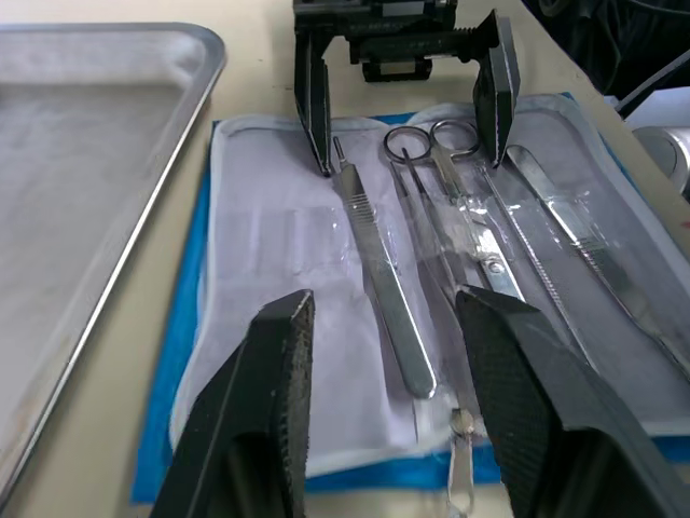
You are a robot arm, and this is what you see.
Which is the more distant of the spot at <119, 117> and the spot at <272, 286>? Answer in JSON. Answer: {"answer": "spot at <119, 117>"}
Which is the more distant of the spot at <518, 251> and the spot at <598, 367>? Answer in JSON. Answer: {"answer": "spot at <518, 251>"}
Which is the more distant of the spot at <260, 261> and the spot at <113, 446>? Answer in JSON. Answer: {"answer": "spot at <260, 261>"}
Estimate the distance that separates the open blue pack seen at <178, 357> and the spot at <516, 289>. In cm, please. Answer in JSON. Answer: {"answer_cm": 10.9}
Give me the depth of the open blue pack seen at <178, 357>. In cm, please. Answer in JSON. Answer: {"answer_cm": 12.9}
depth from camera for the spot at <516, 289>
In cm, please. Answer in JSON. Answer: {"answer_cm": 13.7}
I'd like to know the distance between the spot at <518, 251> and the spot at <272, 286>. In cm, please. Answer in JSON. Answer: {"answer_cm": 8.5}
